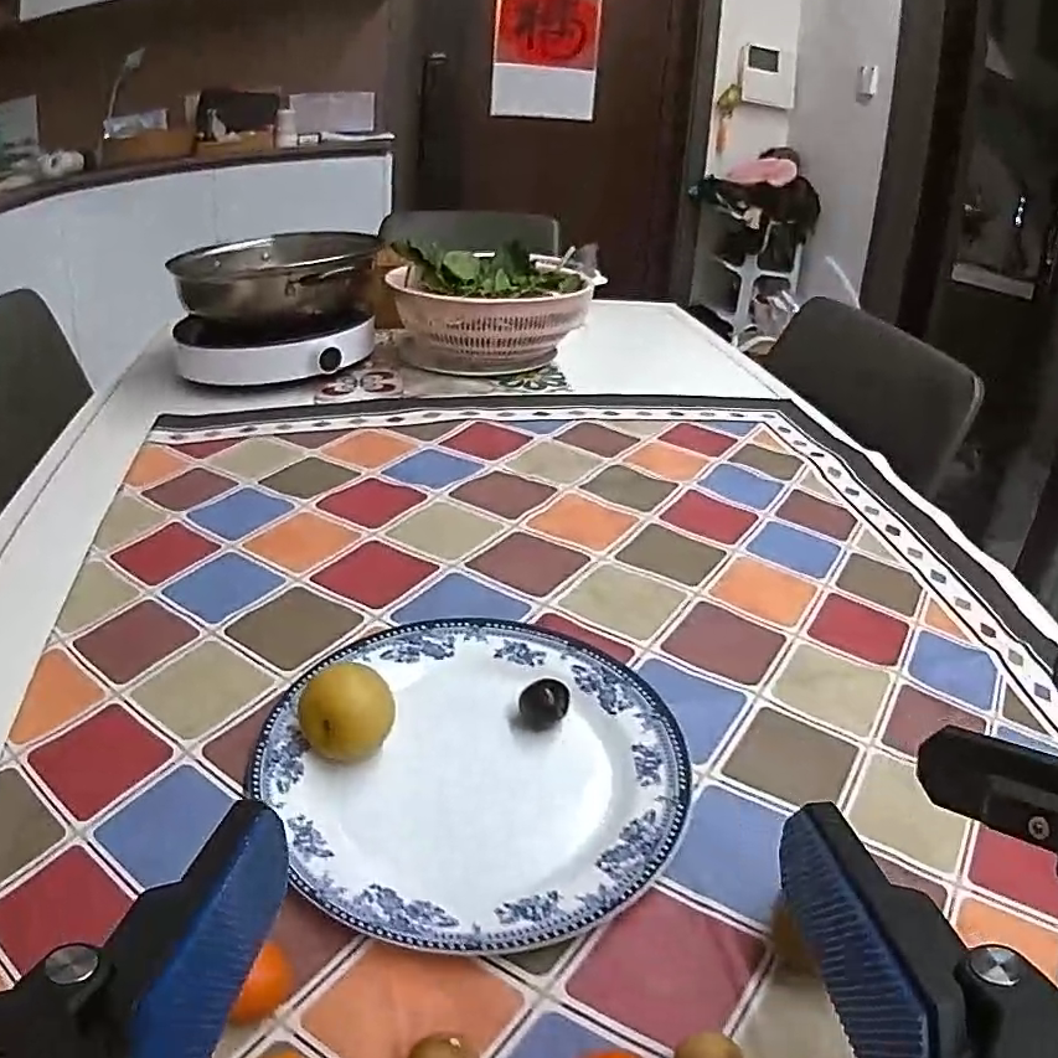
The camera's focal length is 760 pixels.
Is the yellow pear narrow enough to go between the gripper's fingers at their full opening of 8 cm? Yes or no? Yes.
Horizontally in the photo, is the path from the yellow pear to the dark plum to the right or to the left? Right.
